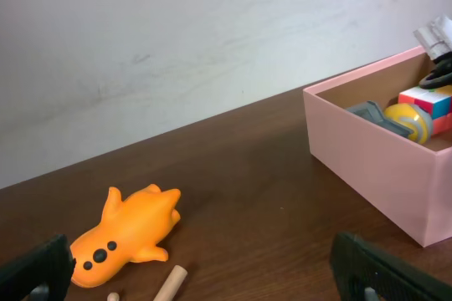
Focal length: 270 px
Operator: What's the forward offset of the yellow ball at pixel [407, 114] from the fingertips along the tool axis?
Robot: 24.6 cm or so.
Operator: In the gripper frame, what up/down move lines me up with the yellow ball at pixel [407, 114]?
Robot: Go 3.2 cm down.
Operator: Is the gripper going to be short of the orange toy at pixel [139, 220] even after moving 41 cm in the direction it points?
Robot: No
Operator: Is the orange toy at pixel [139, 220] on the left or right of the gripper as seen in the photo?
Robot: Confirmed: left.
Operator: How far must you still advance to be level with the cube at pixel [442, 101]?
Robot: Roughly 25.2 cm.
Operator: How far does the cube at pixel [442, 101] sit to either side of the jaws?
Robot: Around 29.1 cm to the right.
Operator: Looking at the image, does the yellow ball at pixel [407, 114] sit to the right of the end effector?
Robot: Yes
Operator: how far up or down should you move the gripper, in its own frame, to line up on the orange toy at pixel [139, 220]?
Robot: It's 13.5 cm down in the gripper's frame.
